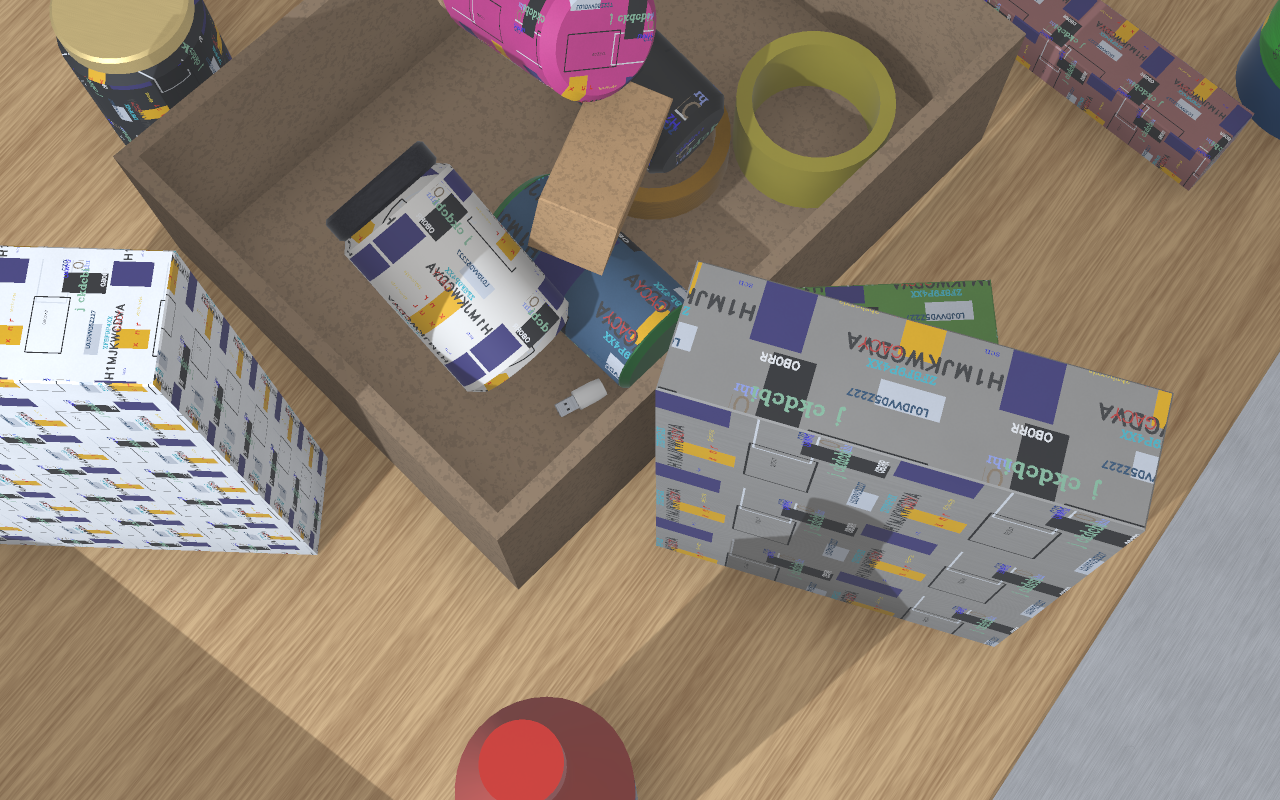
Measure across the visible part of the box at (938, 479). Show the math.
Real size ≈ 19.6 cm
Edges: (656, 400), (1138, 535)
Size in the image = √((1138 − 656)² + (535 − 400)²) = 501 px
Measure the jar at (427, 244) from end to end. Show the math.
Real size ≈ 12.3 cm
Edges: (372, 180), (528, 361)
Size in the image = √((528 − 372)² + (361 − 180)²) = 239 px
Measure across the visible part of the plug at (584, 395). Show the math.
Real size ≈ 3.0 cm
Edges: (557, 410), (603, 386)
Size in the image = √((603 − 557)² + (410 − 386)²) = 52 px
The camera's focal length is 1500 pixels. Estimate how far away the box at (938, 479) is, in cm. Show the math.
Distance = focal length × real size ÷ size in the image = 1500 × 19.6 ÷ 501 = 58.7 cm
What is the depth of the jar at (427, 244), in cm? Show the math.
Distance = focal length × real size ÷ size in the image = 1500 × 12.3 ÷ 239 = 77.2 cm
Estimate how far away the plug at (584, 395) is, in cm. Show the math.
Distance = focal length × real size ÷ size in the image = 1500 × 3.0 ÷ 52 = 86.5 cm
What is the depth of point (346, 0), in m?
0.849
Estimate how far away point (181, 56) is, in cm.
84.7
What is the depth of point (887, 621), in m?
0.843
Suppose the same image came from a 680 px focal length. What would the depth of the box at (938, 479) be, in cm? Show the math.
Distance = focal length × real size ÷ size in the image = 680 × 19.6 ÷ 501 = 26.6 cm
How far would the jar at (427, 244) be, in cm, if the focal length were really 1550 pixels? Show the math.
Distance = focal length × real size ÷ size in the image = 1550 × 12.3 ÷ 239 = 79.8 cm
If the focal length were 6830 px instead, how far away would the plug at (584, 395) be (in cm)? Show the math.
Distance = focal length × real size ÷ size in the image = 6830 × 3.0 ÷ 52 = 394.0 cm
